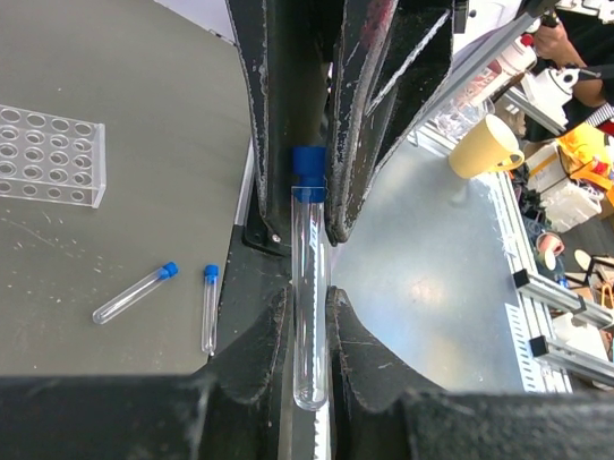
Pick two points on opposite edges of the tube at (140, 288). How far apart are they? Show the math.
True span ≈ 8.7 cm
Endpoints: (93, 321), (176, 265)
Span in the image = √((176 − 93)² + (321 − 265)²) = 100 px
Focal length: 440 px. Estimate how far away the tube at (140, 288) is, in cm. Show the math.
Depth = focal length × true span / span in the image = 440 × 8.7 / 100 = 38.3 cm
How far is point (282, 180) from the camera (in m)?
0.131
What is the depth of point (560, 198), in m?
2.767
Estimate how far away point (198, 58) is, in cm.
60.3
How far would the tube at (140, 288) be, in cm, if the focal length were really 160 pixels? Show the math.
Depth = focal length × true span / span in the image = 160 × 8.7 / 100 = 13.9 cm
